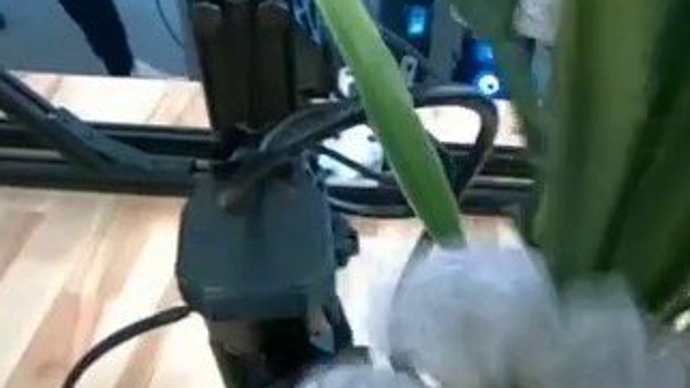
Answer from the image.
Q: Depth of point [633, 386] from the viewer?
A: 3 in, roughly.
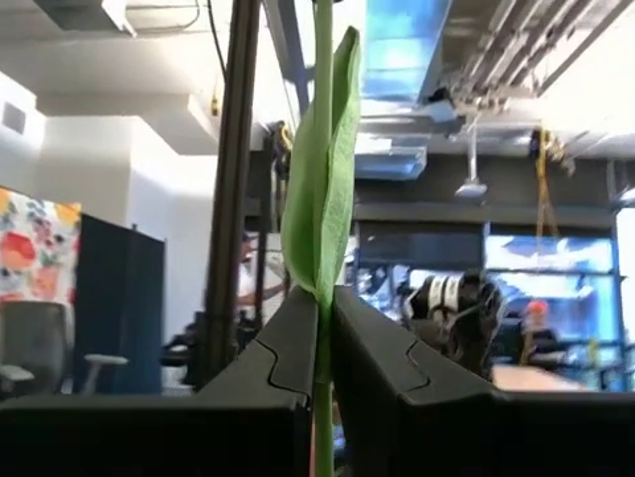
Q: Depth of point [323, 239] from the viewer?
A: 4 in, roughly.
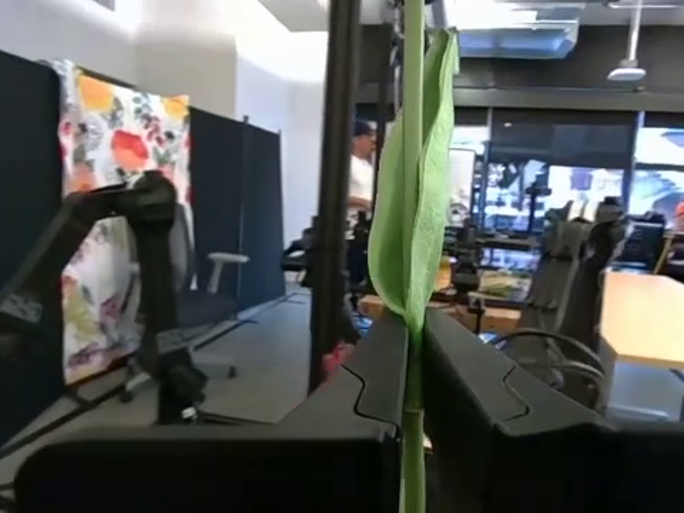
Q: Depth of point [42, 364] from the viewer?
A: 92 in, roughly.
